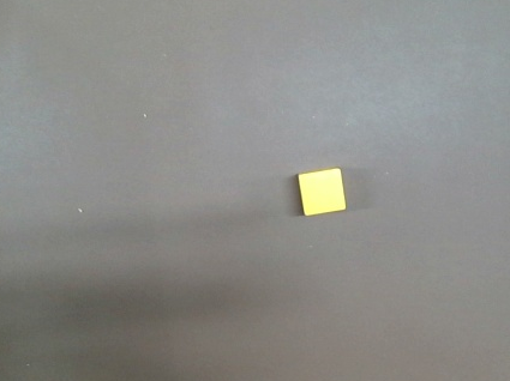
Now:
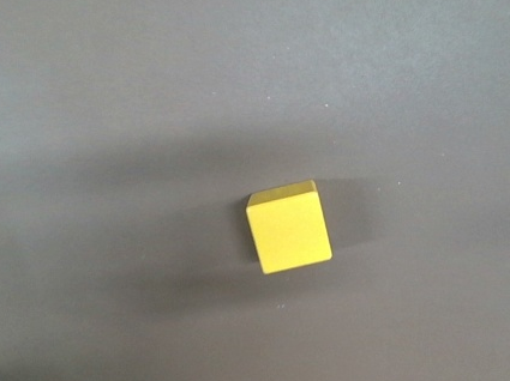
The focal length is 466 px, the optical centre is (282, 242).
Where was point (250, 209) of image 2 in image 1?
[300, 175]
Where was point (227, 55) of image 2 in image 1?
[293, 91]
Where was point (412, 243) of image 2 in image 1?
[394, 211]
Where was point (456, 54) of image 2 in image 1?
[423, 100]
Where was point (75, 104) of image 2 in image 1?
[201, 112]
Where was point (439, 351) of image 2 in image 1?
[409, 284]
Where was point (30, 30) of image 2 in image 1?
[182, 69]
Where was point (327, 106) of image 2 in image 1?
[347, 124]
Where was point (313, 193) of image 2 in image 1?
[337, 169]
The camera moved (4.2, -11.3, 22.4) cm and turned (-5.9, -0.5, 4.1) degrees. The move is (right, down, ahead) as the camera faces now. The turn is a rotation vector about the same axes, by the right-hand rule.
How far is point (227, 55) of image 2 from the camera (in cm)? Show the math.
Match in image 1: (293, 91)
Lens distortion: small
Corrected for the turn = (293, 91) rotated by (5.9, 0.5, -4.1) degrees = (285, 35)
Shift in x = 285 - 227 = 58 px
Pixels from centre = 285 - 282 = 3 px
Depth = (focal length × move right - pixels from centre × move ahead) / shift = (466 × 4.2 - 3 × 22.4) / 58 = (1957.2 - 67.2) / 58 = 1890 / 58 = 32.6 cm
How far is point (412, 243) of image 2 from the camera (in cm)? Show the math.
Match in image 1: (394, 211)
Lens distortion: small
Corrected for the turn = (394, 211) rotated by (5.9, 0.5, -4.1) degrees = (396, 154)
Shift in y = 154 - 243 = -89 px
Pixels from centre = 154 - 242 = -88 px
Depth = (focal length × move down - pixels from centre × move ahead) / shift = (466 × (-11.3) - (-88) × 22.4) / (-89) = (-5265.8 - (-1971.2)) / (-89) = -3294.6 / (-89) = 37.0 cm
